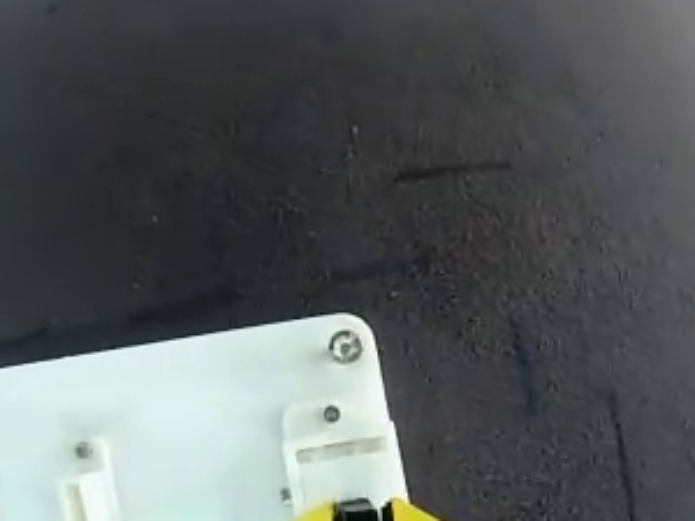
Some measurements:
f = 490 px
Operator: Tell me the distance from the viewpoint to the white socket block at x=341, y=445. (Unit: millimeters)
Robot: 117
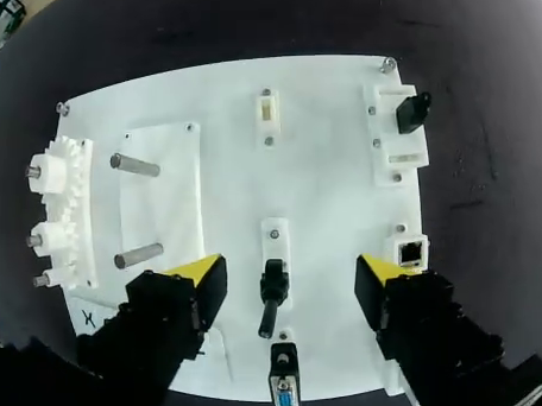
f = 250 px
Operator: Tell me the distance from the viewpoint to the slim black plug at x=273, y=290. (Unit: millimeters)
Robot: 113
